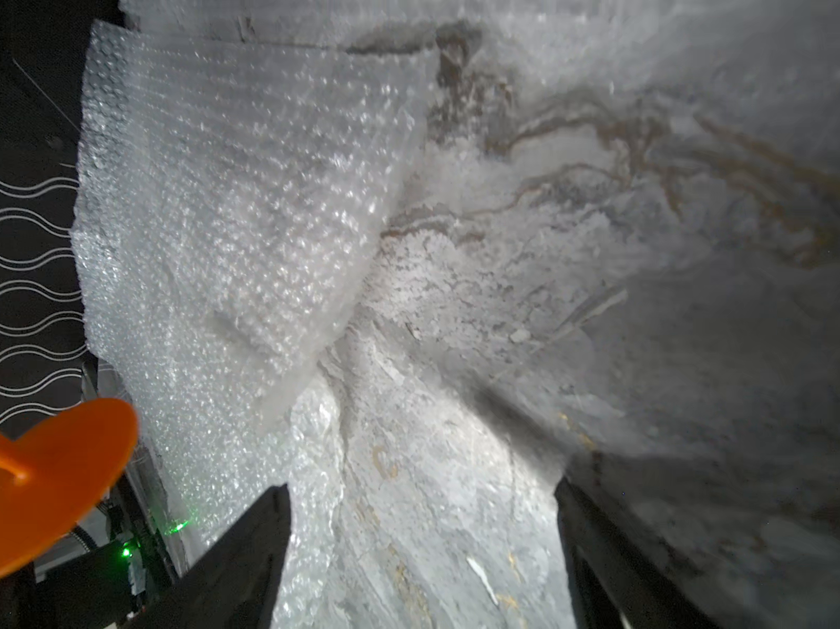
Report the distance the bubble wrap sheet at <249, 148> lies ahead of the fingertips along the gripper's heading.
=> 13.5 cm
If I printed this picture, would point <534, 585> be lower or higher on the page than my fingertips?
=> Lower
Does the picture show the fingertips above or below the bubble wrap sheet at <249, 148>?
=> Below
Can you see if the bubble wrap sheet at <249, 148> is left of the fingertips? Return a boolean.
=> True
